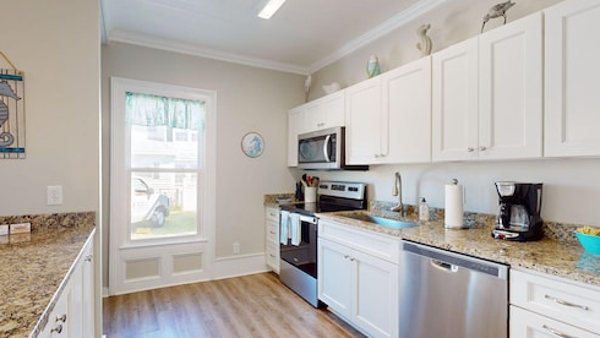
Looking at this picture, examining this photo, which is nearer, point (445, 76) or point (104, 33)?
point (445, 76)

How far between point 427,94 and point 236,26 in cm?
189

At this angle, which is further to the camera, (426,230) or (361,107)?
(361,107)

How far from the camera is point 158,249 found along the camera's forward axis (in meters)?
3.22

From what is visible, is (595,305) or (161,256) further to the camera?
(161,256)

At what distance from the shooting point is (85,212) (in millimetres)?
1891

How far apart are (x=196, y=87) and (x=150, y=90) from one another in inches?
20.3

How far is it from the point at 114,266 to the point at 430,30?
12.4ft

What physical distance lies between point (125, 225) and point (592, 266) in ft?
11.6

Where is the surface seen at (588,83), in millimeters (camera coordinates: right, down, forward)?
(1365, -406, 1590)

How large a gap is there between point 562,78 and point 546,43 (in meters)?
0.21

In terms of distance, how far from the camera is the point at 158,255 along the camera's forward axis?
3221 mm

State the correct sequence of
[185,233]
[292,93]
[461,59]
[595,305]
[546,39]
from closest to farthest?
[595,305]
[546,39]
[461,59]
[185,233]
[292,93]

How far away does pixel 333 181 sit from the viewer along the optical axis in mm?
3688

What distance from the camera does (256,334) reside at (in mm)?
2389

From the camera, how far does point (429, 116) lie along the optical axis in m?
2.30

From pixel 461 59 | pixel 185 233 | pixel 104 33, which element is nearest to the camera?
pixel 461 59

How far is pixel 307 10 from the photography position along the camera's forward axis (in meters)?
2.71

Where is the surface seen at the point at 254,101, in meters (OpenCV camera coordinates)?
(-0.61, -0.87, 3.81)

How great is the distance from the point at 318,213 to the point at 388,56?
5.43 ft

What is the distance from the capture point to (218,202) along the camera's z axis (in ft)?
11.7

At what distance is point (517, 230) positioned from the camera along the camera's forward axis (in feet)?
6.24

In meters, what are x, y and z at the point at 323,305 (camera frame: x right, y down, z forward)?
(0.21, 1.32, 2.93)
